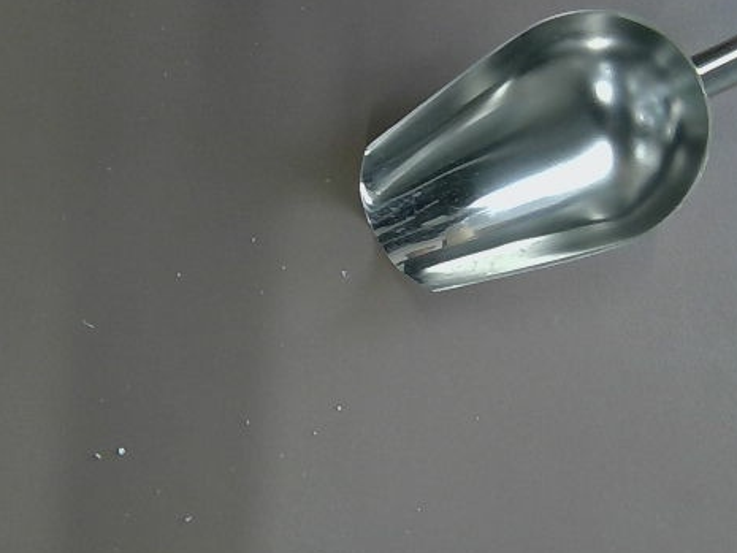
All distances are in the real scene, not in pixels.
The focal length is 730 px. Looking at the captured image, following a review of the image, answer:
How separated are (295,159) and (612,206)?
0.464 feet

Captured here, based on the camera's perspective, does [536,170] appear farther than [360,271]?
No

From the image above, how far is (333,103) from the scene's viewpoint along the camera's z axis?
33.1 cm

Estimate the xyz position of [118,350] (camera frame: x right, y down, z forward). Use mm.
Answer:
(-114, 34, 343)

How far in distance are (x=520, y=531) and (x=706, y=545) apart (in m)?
0.090

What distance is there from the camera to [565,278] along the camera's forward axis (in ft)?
1.106

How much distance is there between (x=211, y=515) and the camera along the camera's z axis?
13.77 inches

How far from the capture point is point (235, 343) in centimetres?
34.2

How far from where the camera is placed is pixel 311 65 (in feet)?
1.080

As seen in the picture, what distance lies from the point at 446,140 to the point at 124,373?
18.1 cm

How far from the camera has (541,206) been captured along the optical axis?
31.1 centimetres

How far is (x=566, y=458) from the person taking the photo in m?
0.345

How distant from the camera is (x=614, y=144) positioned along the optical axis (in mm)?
302

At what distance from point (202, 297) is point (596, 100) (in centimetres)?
19.4

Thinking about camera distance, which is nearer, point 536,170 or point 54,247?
point 536,170

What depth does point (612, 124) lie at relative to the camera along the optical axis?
11.85 inches

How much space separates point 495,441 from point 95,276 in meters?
0.199

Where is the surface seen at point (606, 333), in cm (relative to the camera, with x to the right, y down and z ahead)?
(11.1, 2.7, 33.9)

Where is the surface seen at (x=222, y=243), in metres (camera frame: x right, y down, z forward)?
(-0.066, -0.015, 0.338)

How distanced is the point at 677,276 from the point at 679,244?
15 millimetres
